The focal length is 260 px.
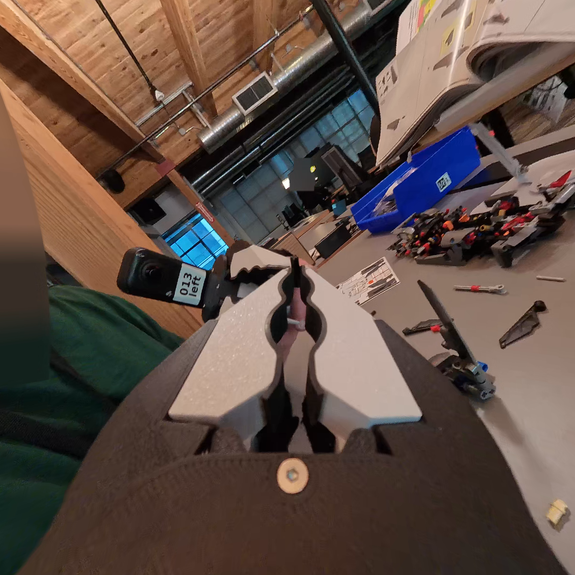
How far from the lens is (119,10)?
8.965ft

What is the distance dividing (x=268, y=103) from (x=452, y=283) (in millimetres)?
5284

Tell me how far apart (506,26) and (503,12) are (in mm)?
20

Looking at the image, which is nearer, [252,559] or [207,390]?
[252,559]

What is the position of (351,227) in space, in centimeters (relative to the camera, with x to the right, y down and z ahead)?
(23.6, -21.6, 95.2)

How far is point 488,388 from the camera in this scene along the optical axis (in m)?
0.193

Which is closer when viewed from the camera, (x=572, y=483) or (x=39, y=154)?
(x=572, y=483)

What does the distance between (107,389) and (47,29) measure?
3798 mm

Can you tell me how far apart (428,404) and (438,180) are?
727 millimetres

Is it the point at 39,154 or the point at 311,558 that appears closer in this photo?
the point at 311,558

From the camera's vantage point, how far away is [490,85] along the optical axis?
33.4 centimetres

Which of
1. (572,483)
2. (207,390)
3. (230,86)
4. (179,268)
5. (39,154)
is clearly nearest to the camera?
(207,390)

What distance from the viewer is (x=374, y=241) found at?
0.730 meters

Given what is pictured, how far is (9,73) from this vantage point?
2525 mm

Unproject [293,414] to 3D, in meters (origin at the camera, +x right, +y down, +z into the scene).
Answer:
(0.008, 0.172, 0.350)

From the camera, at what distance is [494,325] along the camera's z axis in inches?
10.11

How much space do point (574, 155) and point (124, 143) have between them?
17.152 feet

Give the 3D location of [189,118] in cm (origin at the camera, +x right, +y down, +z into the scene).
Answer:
(-167.0, -290.2, 467.5)

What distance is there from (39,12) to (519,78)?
3.733 m

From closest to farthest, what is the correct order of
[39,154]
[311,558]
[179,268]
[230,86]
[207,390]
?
[311,558]
[207,390]
[179,268]
[39,154]
[230,86]

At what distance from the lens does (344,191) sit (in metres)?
4.744

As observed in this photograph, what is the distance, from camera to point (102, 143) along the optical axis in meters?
3.959

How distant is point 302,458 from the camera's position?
5.1 cm
